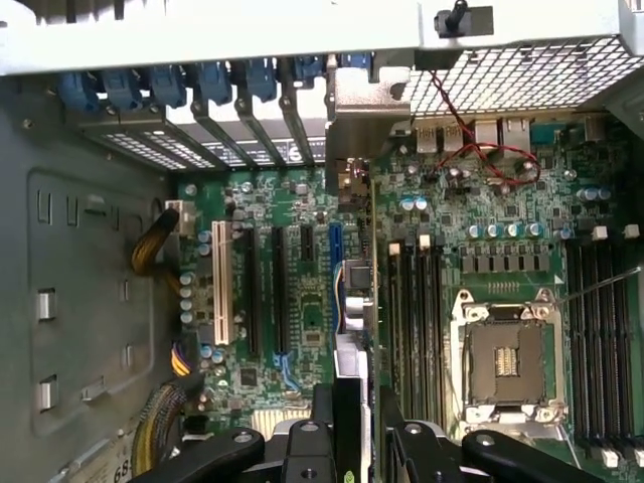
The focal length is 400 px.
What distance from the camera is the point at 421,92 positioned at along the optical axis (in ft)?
0.697

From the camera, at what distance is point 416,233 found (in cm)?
28.0

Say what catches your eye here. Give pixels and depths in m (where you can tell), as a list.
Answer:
- gpu (359, 292)
- CPU socket (508, 352): 0.274 m

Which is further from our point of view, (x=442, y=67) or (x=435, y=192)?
(x=435, y=192)

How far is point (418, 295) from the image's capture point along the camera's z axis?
277 millimetres

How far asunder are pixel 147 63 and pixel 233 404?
231mm

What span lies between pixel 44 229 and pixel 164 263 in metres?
0.106

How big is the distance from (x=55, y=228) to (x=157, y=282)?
101mm

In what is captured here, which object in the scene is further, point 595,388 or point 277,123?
point 595,388

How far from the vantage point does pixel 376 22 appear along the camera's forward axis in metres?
0.134

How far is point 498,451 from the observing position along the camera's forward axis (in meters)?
0.094

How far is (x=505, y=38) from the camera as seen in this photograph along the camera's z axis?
5.20 inches

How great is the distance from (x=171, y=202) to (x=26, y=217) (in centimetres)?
11.0

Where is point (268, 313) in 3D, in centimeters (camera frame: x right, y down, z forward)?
(-3.8, 4.8, 28.6)

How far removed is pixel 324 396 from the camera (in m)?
0.130

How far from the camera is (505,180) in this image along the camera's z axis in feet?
0.912

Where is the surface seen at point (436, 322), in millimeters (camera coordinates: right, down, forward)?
(81, 53, 277)

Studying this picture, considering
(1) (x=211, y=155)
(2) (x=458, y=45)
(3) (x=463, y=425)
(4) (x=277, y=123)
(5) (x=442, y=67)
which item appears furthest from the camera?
(3) (x=463, y=425)
